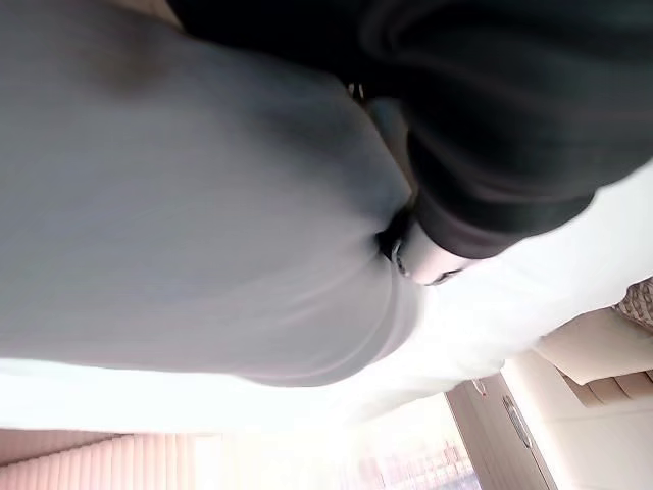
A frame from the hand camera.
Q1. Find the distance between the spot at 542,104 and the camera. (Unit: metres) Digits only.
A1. 0.067

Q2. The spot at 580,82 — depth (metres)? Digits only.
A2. 0.075

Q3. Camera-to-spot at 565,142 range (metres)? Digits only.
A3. 0.085

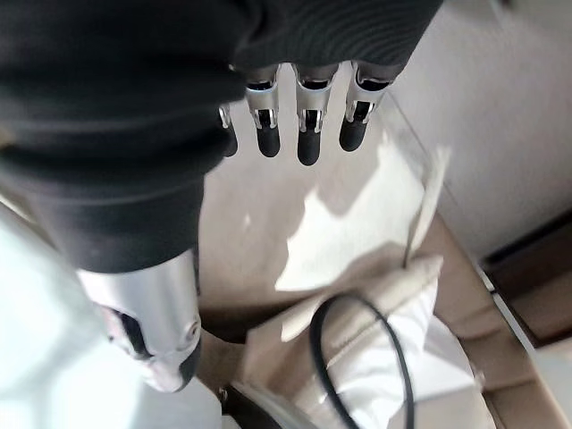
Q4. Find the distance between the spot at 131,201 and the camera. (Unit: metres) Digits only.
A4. 0.076

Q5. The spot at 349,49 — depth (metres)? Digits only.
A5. 0.087

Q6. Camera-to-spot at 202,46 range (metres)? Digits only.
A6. 0.065

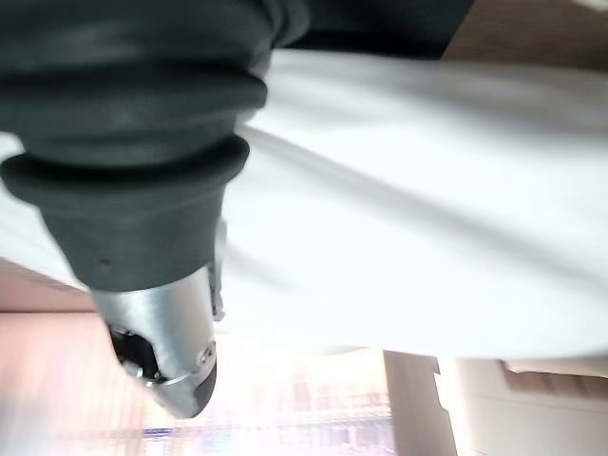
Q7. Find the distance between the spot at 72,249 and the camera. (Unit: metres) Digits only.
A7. 0.149

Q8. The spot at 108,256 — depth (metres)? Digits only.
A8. 0.149

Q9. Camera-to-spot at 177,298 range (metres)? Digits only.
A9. 0.186

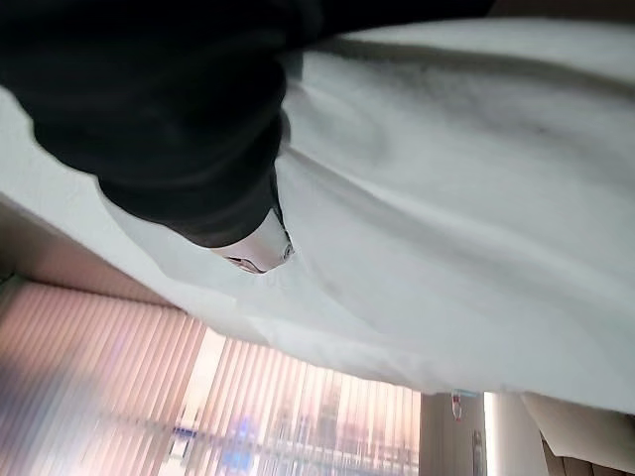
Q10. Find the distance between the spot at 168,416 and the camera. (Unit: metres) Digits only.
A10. 1.893

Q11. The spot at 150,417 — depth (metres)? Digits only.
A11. 1.887

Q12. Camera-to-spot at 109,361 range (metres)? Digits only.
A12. 2.020

